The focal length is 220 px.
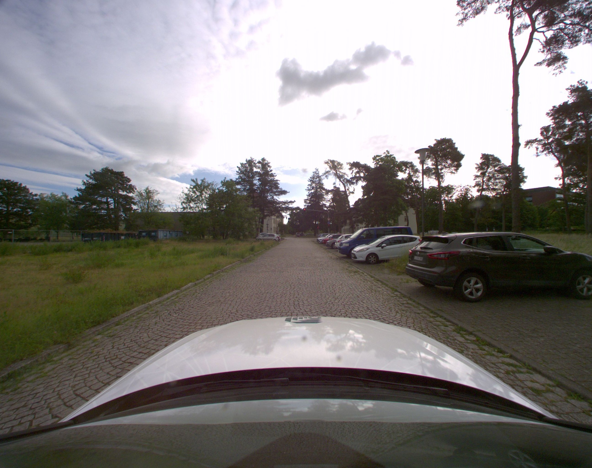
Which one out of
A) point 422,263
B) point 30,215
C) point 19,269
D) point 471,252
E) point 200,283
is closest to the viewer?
point 471,252

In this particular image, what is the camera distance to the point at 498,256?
506 cm

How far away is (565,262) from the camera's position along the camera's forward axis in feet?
16.7

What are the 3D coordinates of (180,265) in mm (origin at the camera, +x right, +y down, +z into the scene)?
(-5489, 1502, 10180)

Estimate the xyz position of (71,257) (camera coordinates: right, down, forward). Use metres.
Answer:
(-14.32, 1.54, 13.87)

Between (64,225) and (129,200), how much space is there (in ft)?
52.9

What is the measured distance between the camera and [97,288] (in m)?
5.94

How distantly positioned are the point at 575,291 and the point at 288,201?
55315mm

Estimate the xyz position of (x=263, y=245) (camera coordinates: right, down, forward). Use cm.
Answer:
(-394, 141, 2387)

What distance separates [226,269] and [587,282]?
11.2 meters

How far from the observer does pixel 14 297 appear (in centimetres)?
530

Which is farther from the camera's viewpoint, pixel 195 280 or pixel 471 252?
pixel 195 280

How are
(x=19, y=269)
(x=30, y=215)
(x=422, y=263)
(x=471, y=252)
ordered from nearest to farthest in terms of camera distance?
(x=471, y=252), (x=422, y=263), (x=19, y=269), (x=30, y=215)

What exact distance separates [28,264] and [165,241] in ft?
53.2

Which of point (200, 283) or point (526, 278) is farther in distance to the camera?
point (200, 283)

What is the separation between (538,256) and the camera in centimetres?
516

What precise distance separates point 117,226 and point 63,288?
6299 cm

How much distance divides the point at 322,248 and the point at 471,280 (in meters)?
19.1

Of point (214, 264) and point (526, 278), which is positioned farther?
point (214, 264)

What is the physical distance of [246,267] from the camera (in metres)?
10.6

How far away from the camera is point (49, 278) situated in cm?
767

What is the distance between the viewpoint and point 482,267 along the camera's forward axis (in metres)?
5.09

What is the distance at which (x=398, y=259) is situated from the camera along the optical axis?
32.1ft
